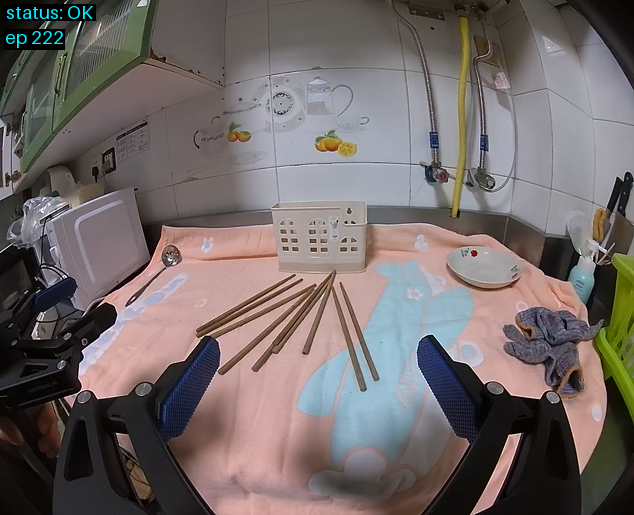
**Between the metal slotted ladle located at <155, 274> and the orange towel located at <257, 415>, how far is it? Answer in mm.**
528 mm

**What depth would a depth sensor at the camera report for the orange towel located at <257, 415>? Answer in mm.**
227 mm

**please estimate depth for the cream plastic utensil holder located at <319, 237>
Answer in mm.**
489 mm

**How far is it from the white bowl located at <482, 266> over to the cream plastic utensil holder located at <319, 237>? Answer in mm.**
387 mm

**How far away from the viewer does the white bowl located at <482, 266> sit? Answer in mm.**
475 mm

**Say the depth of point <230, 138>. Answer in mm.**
537 mm

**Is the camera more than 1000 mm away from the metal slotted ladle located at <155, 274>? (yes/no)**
No

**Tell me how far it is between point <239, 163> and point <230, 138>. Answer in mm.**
76 mm

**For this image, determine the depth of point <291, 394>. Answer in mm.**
254 mm

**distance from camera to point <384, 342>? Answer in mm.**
322 mm

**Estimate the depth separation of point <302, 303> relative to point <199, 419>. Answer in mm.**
211 mm

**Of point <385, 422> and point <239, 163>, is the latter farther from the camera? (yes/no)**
Yes

